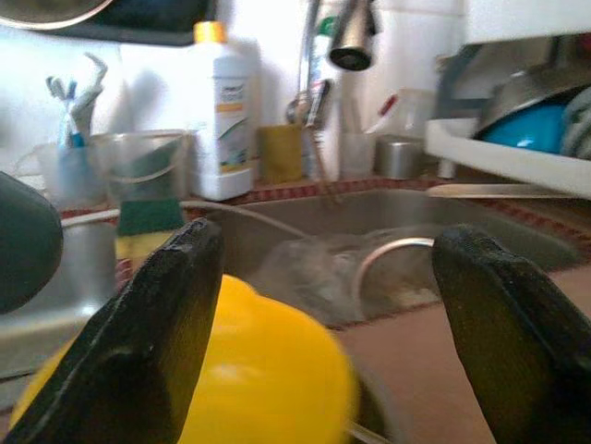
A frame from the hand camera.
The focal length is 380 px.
Query: Is the surface at (147,64) at a shallower depth than the surface at (506,272)?
Result: no
Query: Find the distance between the surface at (189,251) and the camera.
Result: Roughly 3.1 inches.
Query: I want to know how far the surface at (24,355) is from the surface at (147,64).
Result: About 16.0 inches apart.
Query: Camera distance of the surface at (38,117)?
Result: The surface at (38,117) sits about 19.2 inches away.
Query: Order the surface at (317,62) and the surface at (24,355) by distance to the camera: which is closest?
Result: Should be the surface at (24,355).
Query: What distance is the surface at (416,92) from the camera at?
Result: Depth: 25.9 inches.
